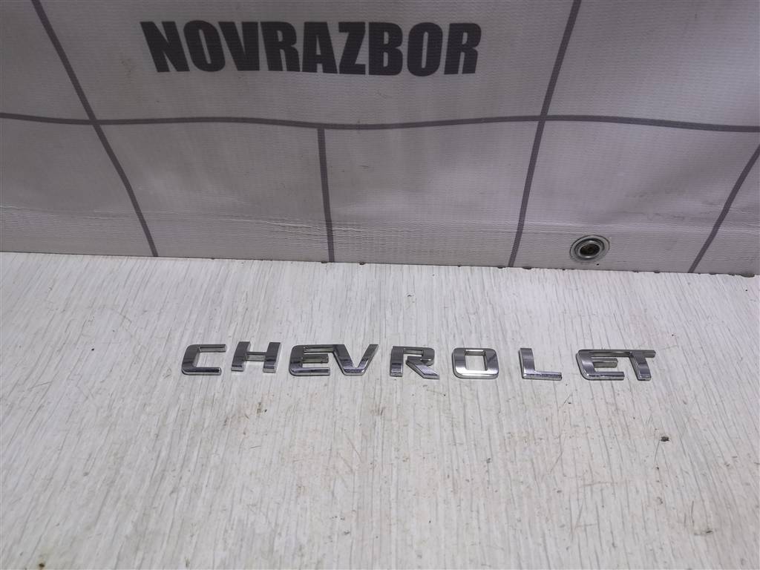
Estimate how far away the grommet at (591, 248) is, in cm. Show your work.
Endpoints: (570, 248), (608, 248)
Physical span ≈ 2.4 cm
Span in pixels = 608 − 570 = 38 px
Focal length ≈ 590 px
Distance = focal length × physical span ÷ span in pixels = 590 × 2.4 ÷ 38 = 37.3 cm
